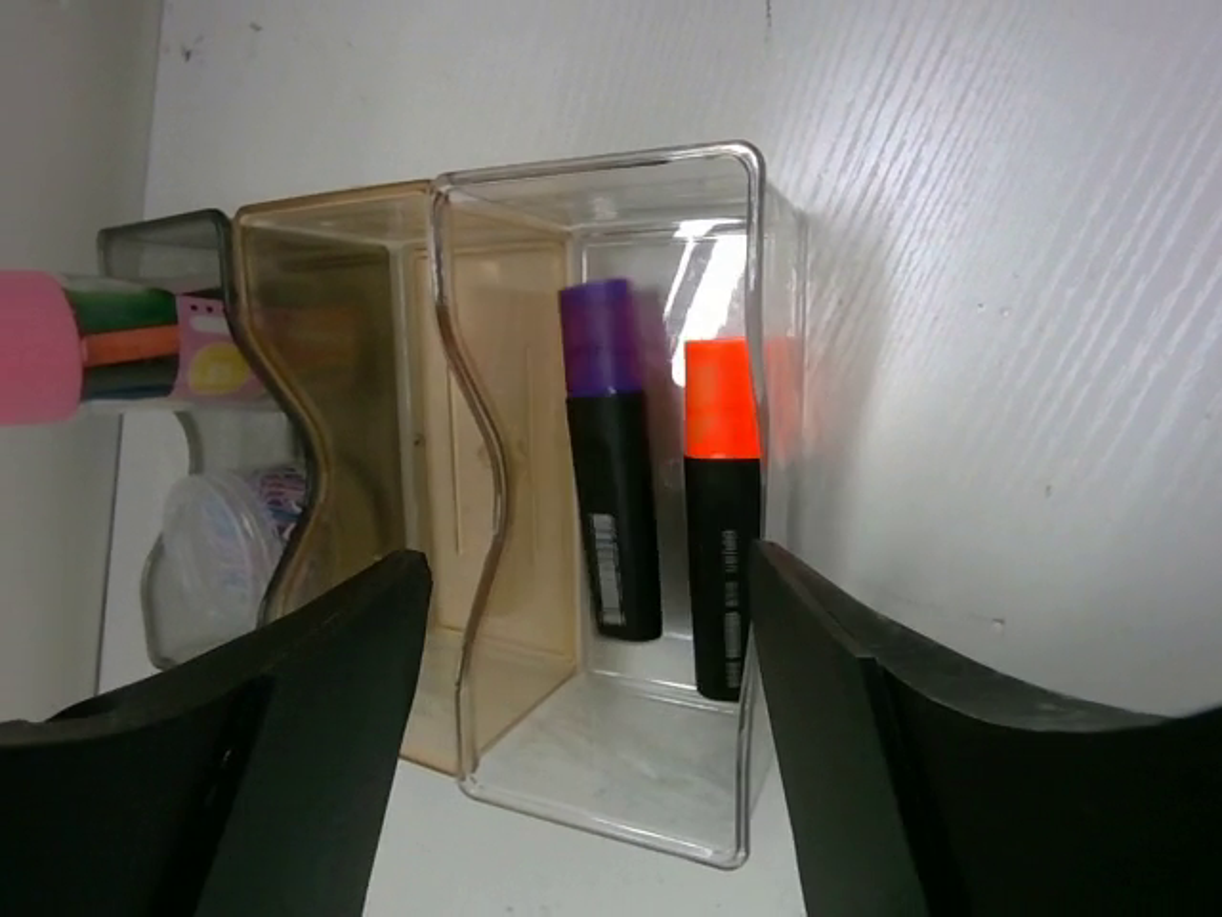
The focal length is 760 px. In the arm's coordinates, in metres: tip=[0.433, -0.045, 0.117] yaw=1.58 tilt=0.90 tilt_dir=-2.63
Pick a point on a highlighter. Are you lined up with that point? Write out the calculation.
Highlighter: at (722, 482)
Where the gripper would land, going straight down: (724, 507)
Gap right in the picture ≈ 0.000 m
Gap up in the picture ≈ 0.006 m
Picture right, in the arm's axes = (cos(yaw), sin(yaw)) = (cos(1.58), sin(1.58)) = (-0.009, 1.000)
Picture up, in the arm's axes = (-sin(yaw), cos(yaw)) = (-1.000, -0.009)
Move = gap right * picture right + gap up * picture up = 0.000 * (-0.009, 1.000) + 0.006 * (-1.000, -0.009) = (-0.006, 0.000) m
New position = tip + move = (0.433, -0.045) + (-0.006, 0.000) = (0.427, -0.045) m
Length of the move = sqrt((-0.006)^2 + 0.000^2) = 0.006 m
Lined up (within 0.02 m)? 0.006 < 0.02, so yes
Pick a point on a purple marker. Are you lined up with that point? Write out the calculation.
Purple marker: at (608, 434)
Where the gripper would land, going straight down: (724, 507)
Gap right in the picture ≈ -0.033 m
Gap up in the picture ≈ 0.018 m
Picture right, in the arm's axes = (cos(yaw), sin(yaw)) = (cos(1.58), sin(1.58)) = (-0.009, 1.000)
Picture up, in the arm's axes = (-sin(yaw), cos(yaw)) = (-1.000, -0.009)
Move = gap right * picture right + gap up * picture up = -0.033 * (-0.009, 1.000) + 0.018 * (-1.000, -0.009) = (-0.018, -0.033) m
New position = tip + move = (0.433, -0.045) + (-0.018, -0.033) = (0.415, -0.078) m
Length of the move = sqrt((-0.018)^2 + (-0.033)^2) = 0.038 m
Lined up (within 0.02 m)? 0.038 >= 0.02, so no
